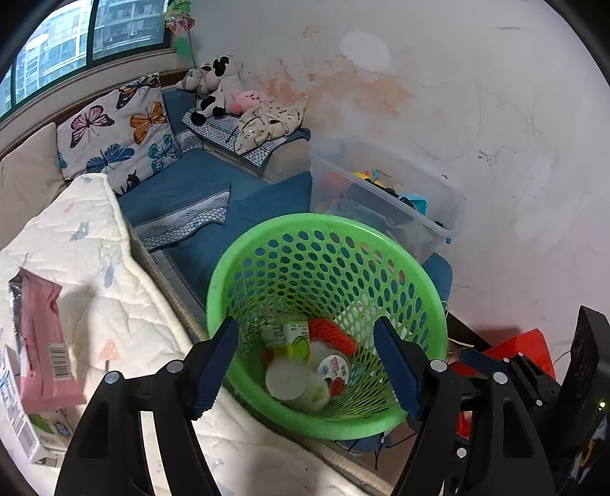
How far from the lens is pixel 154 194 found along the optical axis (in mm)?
772

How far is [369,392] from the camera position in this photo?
0.276 m

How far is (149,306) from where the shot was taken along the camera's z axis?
0.190 metres

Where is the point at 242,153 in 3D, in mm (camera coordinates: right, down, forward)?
(-238, -410, 819)

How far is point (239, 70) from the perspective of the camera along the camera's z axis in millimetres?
858

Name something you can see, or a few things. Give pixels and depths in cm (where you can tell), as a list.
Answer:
- pale paper cup [293,383]: 25.6 cm
- pink packet [41,343]
- white quilted bed [113,305]: 17.7 cm
- milk carton [20,423]
- green perforated basket [415,290]: 28.9 cm

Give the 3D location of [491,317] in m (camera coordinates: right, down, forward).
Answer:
(0.808, 0.249, 0.756)

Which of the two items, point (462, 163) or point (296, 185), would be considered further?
point (296, 185)

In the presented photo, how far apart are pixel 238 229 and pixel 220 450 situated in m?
0.632

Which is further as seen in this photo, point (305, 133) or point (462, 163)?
point (305, 133)

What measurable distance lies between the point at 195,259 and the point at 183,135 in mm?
817

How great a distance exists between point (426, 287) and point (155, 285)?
320 millimetres

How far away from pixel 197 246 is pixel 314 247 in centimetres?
43.4

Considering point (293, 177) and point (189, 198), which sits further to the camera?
point (293, 177)

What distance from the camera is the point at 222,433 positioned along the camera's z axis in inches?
5.28

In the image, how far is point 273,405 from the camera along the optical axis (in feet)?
0.503

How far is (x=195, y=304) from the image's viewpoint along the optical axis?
0.518 m

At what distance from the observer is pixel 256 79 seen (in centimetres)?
86.6
